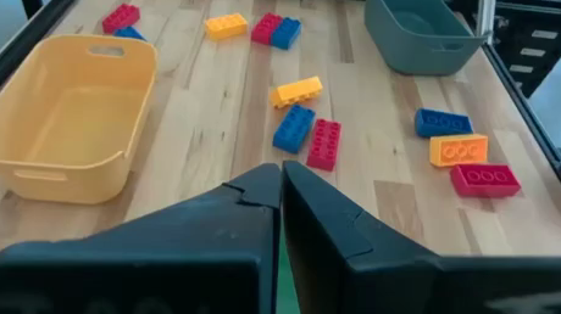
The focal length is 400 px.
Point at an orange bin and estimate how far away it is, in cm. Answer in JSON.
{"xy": [56, 132], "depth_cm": 46.4}
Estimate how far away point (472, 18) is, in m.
0.73
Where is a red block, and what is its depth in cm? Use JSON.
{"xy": [321, 160], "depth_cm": 44.8}
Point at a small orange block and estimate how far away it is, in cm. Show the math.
Position in the image: (462, 149)
Edge pixels: (430, 152), (486, 148)
Size in the image = √((486 - 430)² + (152 - 148)²) = 56 px
Actual size ≈ 6.9 cm
Depth = focal length · actual size / size in the image = 400 · 6.9 / 56 = 49.3 cm
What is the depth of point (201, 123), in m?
0.50
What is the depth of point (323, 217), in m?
0.07
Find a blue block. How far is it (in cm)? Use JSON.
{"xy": [292, 132], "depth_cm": 47.2}
